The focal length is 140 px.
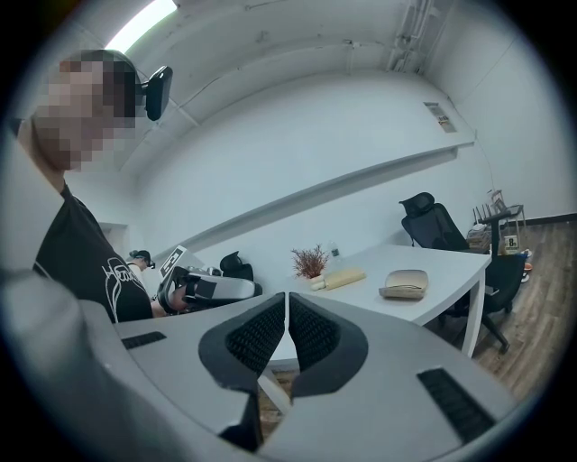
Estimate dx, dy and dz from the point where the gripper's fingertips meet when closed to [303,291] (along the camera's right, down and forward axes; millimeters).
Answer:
(96, 340, 700)

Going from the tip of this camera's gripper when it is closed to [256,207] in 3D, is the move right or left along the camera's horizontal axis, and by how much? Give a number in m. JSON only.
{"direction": "left", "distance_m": 0.295}

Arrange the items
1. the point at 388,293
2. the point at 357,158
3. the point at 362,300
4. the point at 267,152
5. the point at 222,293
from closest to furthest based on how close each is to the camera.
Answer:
the point at 222,293 < the point at 388,293 < the point at 362,300 < the point at 357,158 < the point at 267,152

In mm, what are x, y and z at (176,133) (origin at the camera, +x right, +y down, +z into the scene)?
(-1656, -1397, 1411)

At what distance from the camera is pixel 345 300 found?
0.526m

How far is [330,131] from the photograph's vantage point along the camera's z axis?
1.175 metres

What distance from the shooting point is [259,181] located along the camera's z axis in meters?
1.245

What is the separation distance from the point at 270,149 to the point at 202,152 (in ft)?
2.950

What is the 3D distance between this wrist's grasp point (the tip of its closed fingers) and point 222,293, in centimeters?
7.1

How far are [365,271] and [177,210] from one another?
2.000 meters

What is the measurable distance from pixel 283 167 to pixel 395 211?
1.205 metres

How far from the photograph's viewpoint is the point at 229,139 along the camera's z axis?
4.389ft

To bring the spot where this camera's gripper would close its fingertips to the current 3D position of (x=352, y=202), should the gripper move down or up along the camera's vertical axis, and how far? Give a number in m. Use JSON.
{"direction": "up", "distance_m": 0.301}

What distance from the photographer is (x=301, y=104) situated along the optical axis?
1.237 meters

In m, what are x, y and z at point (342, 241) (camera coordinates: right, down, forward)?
(0.502, 0.125, 1.239)

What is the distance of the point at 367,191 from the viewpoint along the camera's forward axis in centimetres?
122.8

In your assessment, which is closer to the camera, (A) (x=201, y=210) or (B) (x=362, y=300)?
(B) (x=362, y=300)

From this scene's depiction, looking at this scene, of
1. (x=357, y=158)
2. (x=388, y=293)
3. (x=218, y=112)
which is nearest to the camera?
(x=388, y=293)

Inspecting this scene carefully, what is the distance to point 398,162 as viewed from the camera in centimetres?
115.2

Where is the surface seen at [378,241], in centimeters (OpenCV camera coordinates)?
(87.2, 12.9, 119.4)

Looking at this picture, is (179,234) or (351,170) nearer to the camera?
(351,170)

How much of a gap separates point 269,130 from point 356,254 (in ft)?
5.048

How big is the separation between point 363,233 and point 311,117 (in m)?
1.316

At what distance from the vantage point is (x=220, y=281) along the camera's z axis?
0.138m

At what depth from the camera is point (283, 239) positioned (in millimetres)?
1307

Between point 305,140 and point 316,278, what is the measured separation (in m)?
1.243
